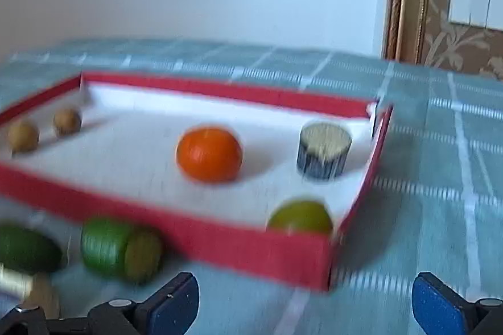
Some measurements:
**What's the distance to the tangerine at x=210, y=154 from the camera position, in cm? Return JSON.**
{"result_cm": 27.4}

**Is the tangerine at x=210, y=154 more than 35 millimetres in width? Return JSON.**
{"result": true}

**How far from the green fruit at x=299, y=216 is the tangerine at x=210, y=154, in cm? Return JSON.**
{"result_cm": 9.3}

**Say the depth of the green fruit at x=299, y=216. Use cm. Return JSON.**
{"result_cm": 21.1}

